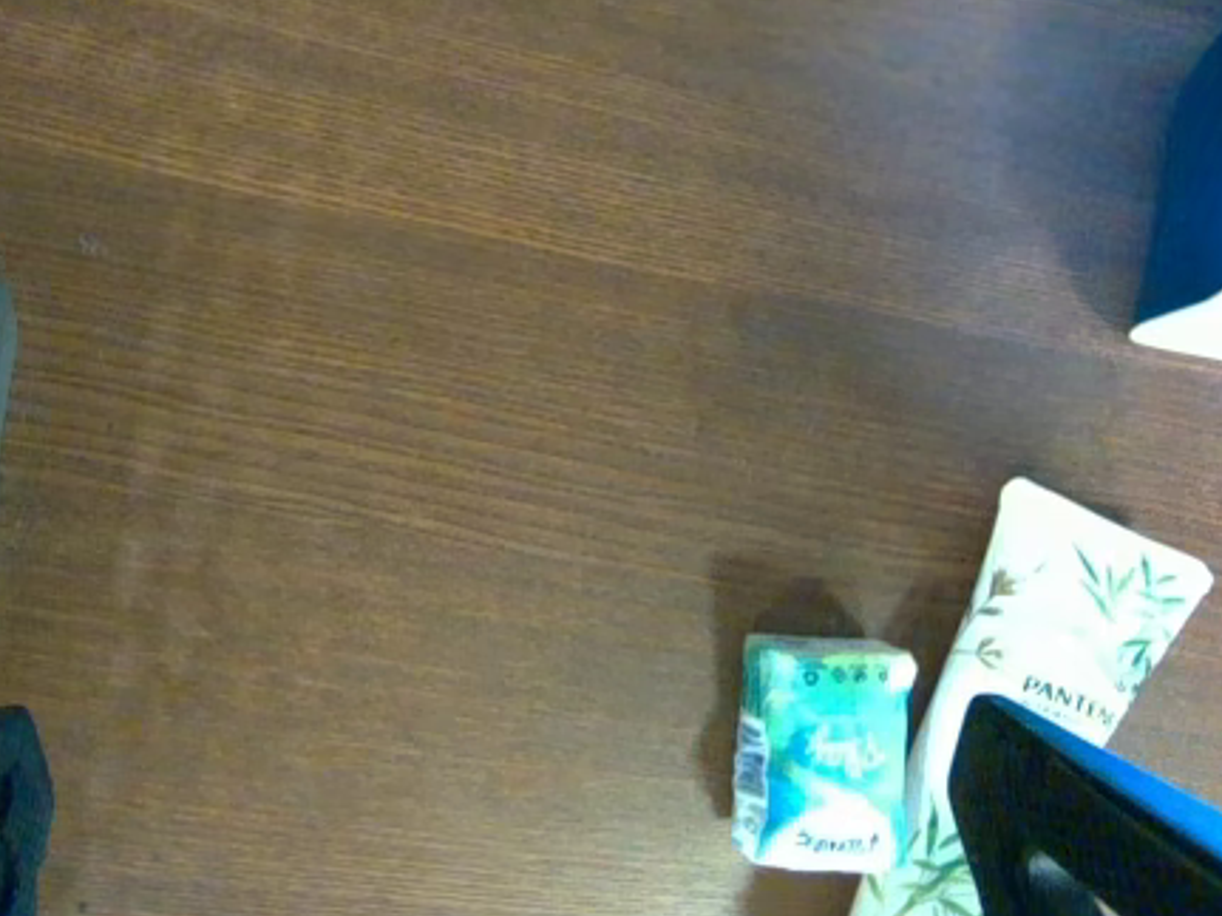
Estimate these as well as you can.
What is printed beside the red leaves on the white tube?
The leaves on the white tube are green rather than red, and the word printed near them begins with "PANTEN".
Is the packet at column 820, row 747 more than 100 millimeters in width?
No.
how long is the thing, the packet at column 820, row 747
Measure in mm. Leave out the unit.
77
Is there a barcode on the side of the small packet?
Yes, a barcode is visible on the side of the small packet.
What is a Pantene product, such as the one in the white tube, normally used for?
It is normally used for washing or conditioning hair.
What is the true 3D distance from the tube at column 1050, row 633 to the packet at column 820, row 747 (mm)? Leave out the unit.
90
